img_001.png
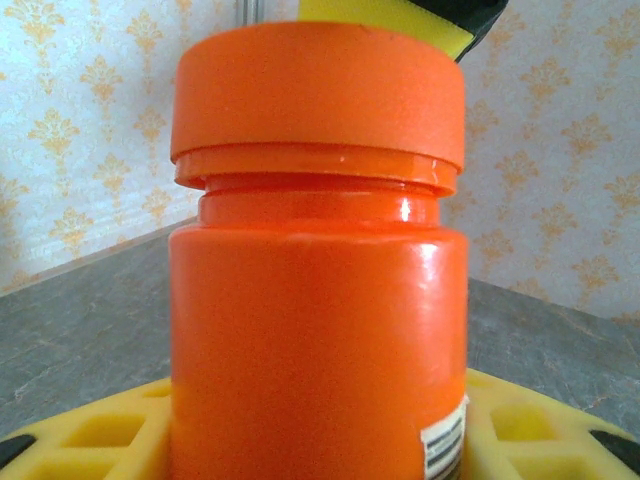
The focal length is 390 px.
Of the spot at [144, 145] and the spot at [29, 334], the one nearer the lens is the spot at [29, 334].
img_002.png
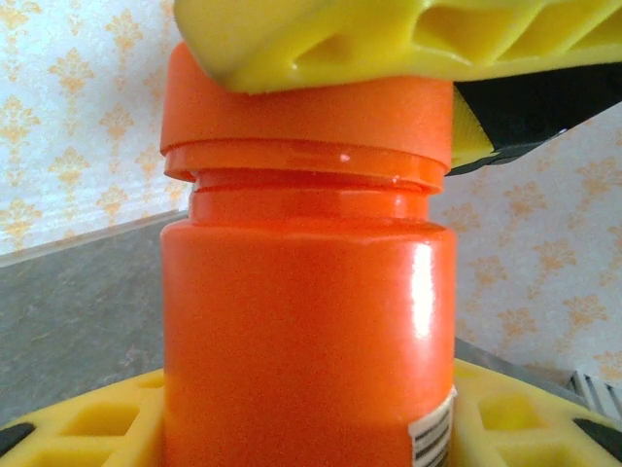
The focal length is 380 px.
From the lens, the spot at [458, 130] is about 9.7 centimetres away.
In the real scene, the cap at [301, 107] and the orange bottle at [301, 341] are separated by 3.1 centimetres, point to point.
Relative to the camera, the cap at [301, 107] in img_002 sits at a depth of 5.1 centimetres.
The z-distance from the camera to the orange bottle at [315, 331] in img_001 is 4.9 centimetres.
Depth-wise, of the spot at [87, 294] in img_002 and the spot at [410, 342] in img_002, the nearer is the spot at [410, 342] in img_002.
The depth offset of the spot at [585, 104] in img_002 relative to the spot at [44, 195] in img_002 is -41.7 centimetres.
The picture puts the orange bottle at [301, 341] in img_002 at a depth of 5.1 centimetres.
